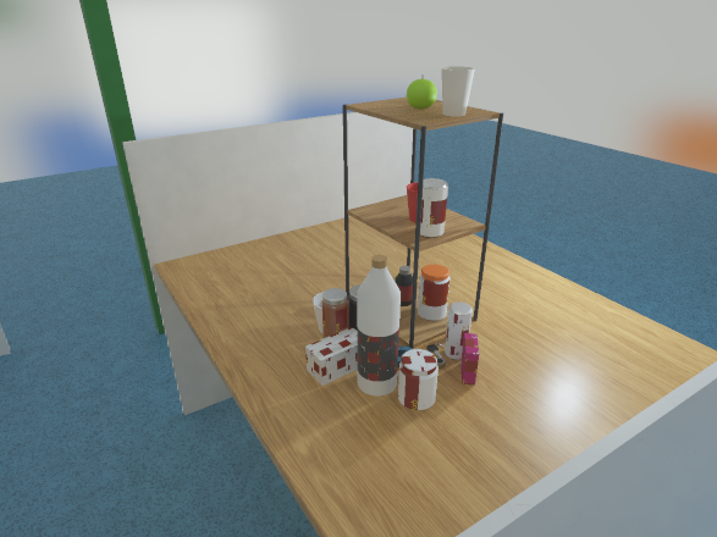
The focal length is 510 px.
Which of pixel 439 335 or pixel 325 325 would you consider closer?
pixel 325 325

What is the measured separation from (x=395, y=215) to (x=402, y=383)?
1.458ft

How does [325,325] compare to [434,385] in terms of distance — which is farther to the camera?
[325,325]

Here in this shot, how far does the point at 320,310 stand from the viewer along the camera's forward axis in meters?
1.247

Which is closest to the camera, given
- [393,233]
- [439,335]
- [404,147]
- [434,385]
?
[434,385]

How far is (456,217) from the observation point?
1.265 meters

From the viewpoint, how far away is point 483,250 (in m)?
1.246

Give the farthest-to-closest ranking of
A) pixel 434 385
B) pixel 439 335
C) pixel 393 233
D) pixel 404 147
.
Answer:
pixel 404 147
pixel 439 335
pixel 393 233
pixel 434 385

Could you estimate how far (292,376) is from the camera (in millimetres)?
1148

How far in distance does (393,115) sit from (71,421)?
5.572 ft

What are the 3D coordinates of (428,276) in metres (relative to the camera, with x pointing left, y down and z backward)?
(-0.175, 0.020, -1.270)

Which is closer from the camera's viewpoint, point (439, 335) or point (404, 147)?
point (439, 335)

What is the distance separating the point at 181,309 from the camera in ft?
4.637

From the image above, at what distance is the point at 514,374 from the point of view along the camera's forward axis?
3.784 feet

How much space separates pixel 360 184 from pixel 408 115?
0.893m

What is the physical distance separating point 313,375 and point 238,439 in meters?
0.857

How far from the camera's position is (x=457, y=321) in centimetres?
114.5

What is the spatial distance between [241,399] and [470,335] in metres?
0.525

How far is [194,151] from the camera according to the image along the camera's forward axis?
5.160ft

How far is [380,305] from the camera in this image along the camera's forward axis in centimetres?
98.3

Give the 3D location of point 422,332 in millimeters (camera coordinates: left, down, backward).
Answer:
(-161, 163, -1282)

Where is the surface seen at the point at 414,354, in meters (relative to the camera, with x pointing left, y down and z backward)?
(-0.116, 0.178, -1.046)

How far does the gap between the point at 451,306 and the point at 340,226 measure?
84.3 centimetres
